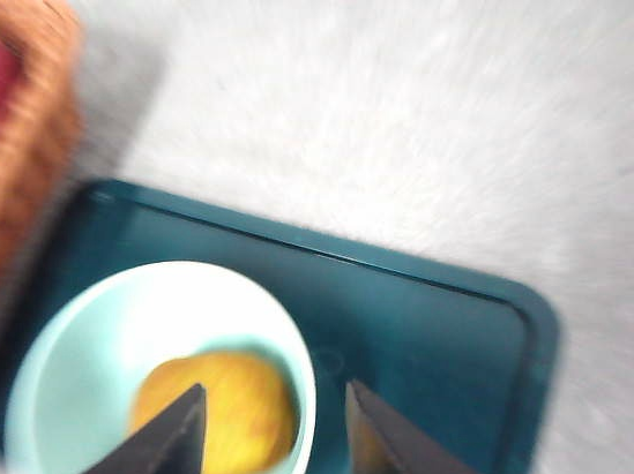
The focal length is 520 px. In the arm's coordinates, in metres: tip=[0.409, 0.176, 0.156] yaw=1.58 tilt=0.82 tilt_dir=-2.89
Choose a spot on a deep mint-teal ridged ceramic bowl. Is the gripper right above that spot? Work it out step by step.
Deep mint-teal ridged ceramic bowl: at (86, 392)
Spot straight below the gripper: (342, 452)
Offset right in the picture ≈ -0.108 m
Offset up in the picture ≈ 0.024 m
Picture right, in the arm's axes = (cos(yaw), sin(yaw)) = (cos(1.58), sin(1.58)) = (-0.009, 1.000)
Picture up, in the arm's axes = (-sin(yaw), cos(yaw)) = (-1.000, -0.009)
Move = offset right × picture right + offset up × picture up = -0.108 × (-0.009, 1.000) + 0.024 × (-1.000, -0.009) = (-0.023, -0.108) m
New position = tip + move = (0.409, 0.176) + (-0.023, -0.108) = (0.386, 0.068) m
Length of the move = √((-0.023)² + (-0.108)²) = 0.110 m
Lined up (within 0.02 m)? 0.110 ≥ 0.02, so no
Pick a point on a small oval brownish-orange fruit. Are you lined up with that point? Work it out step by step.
Small oval brownish-orange fruit: at (223, 418)
Spot straight below the gripper: (342, 452)
Offset right in the picture ≈ -0.040 m
Offset up in the picture ≈ 0.009 m
Picture right, in the arm's axes = (cos(yaw), sin(yaw)) = (cos(1.58), sin(1.58)) = (-0.009, 1.000)
Picture up, in the arm's axes = (-sin(yaw), cos(yaw)) = (-1.000, -0.009)
Move = offset right × picture right + offset up × picture up = -0.040 × (-0.009, 1.000) + 0.009 × (-1.000, -0.009) = (-0.009, -0.040) m
New position = tip + move = (0.409, 0.176) + (-0.009, -0.040) = (0.400, 0.136) m
Length of the move = √((-0.009)² + (-0.040)²) = 0.041 m
Lined up (within 0.02 m)? 0.041 ≥ 0.02, so no
